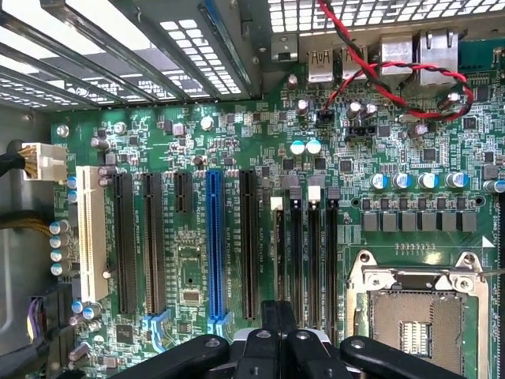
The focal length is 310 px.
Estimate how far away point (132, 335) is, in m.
0.207
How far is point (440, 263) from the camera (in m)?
0.177
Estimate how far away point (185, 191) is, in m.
0.189
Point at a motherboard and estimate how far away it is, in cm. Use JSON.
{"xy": [211, 209], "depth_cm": 18.6}
